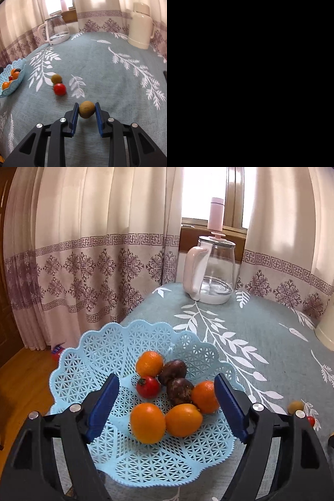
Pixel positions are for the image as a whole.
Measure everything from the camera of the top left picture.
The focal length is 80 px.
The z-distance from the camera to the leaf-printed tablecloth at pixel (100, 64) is 222 millimetres.
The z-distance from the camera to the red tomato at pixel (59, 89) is 160 millimetres.
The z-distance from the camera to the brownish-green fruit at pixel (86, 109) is 107 millimetres.
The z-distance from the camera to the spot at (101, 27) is 489 millimetres.
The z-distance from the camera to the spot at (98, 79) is 185 millimetres.
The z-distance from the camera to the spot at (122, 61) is 218 millimetres.
